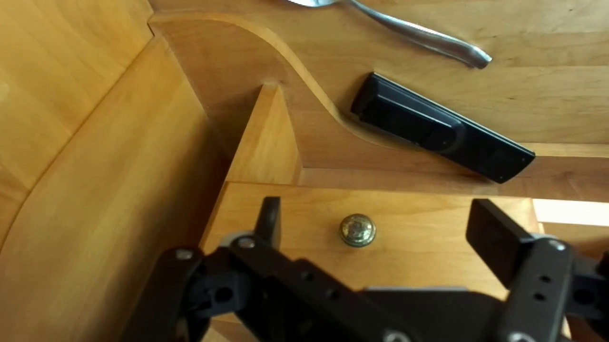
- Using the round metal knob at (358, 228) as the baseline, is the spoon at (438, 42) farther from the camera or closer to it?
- Farther.
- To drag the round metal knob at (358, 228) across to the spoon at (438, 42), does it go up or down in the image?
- Up.
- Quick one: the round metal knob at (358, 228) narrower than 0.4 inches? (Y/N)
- N.
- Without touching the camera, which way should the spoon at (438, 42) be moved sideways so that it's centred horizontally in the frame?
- Left.
